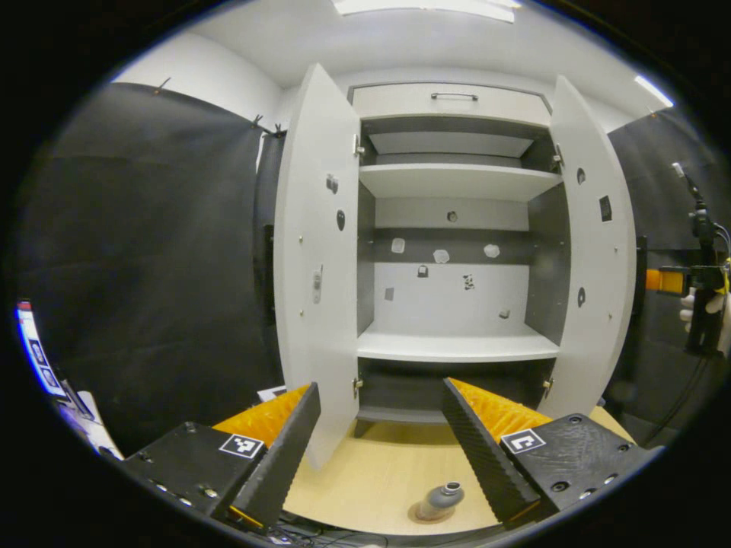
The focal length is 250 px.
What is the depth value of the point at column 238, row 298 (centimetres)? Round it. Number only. 92
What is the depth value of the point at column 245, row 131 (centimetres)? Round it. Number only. 83
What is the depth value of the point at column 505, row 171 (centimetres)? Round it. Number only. 41
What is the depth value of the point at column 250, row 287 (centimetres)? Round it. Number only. 98
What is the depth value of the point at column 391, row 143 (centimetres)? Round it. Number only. 60
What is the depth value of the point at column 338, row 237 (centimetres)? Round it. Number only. 38
